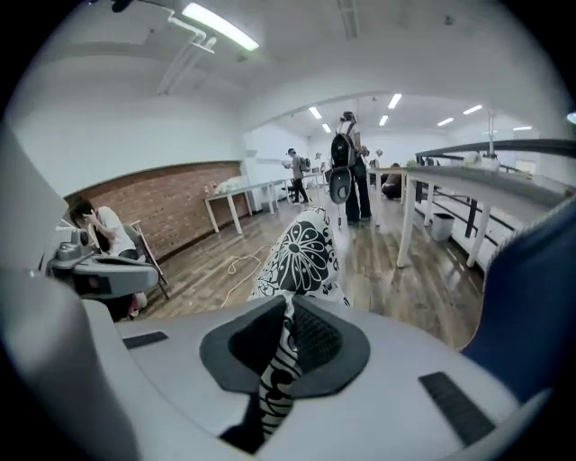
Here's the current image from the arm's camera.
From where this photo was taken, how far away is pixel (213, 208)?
2.61 m

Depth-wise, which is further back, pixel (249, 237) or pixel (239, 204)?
pixel (239, 204)

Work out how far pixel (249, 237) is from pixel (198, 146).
2.04 m

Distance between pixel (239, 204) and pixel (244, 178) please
0.94 m

